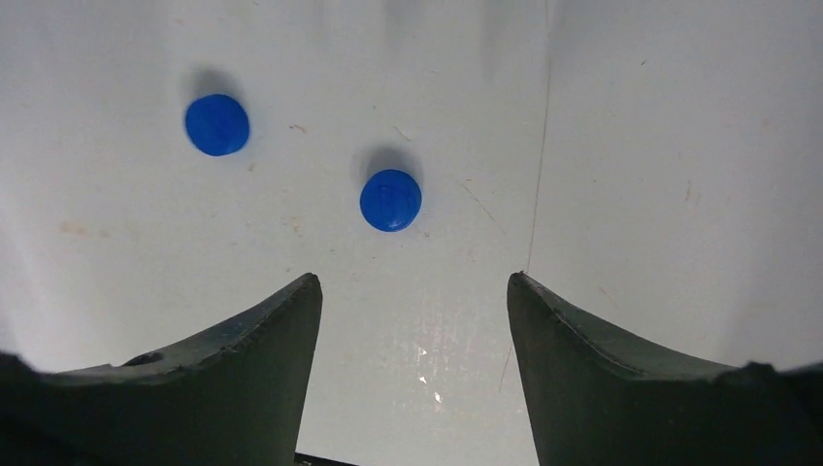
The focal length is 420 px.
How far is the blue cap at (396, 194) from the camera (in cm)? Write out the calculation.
Physical span ≈ 3.1 cm
Endpoints: (369, 222), (412, 179)
Span in the image = √((412 - 369)² + (222 - 179)²) = 61 px
Depth = focal length × physical span / span in the image = 420 × 3.1 / 61 = 21.3 cm
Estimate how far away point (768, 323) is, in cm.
20.9
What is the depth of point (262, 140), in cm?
21.8
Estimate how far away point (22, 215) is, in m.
0.267
